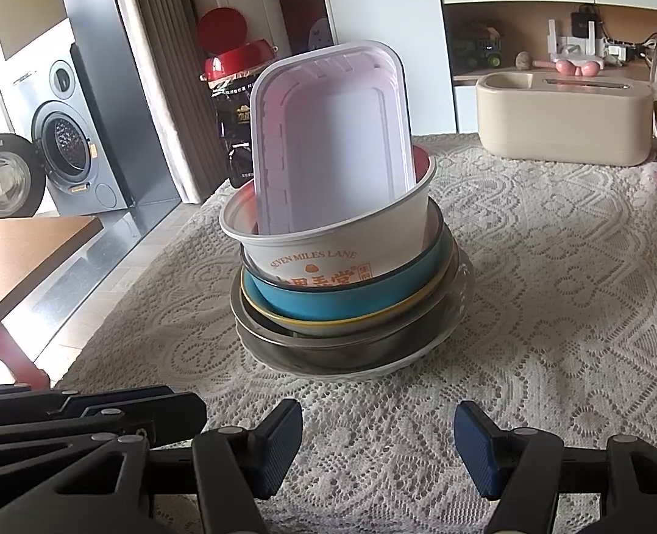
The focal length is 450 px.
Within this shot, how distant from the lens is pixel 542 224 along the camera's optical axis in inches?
17.04

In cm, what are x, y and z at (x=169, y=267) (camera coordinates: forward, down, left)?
(52.4, -0.1, 19.1)

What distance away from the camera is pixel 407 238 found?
0.263 meters

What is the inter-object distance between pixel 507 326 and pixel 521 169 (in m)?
0.294

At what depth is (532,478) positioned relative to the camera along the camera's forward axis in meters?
0.067

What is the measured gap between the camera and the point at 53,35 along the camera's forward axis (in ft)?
5.059

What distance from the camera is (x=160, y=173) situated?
72.05 inches

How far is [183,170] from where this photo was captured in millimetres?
1696

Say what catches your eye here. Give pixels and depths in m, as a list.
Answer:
- beige box (563, 122): 0.500 m

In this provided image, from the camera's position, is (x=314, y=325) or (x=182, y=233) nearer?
(x=314, y=325)

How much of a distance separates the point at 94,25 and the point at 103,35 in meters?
0.071

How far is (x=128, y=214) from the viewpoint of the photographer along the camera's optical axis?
1932mm

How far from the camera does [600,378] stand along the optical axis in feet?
0.870

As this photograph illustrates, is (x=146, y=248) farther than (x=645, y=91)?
Yes

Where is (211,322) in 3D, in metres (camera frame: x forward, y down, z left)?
(0.421, 0.051, 0.111)

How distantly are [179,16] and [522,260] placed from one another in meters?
1.692

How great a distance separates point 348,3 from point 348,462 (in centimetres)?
176.0

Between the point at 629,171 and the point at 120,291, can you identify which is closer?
the point at 629,171
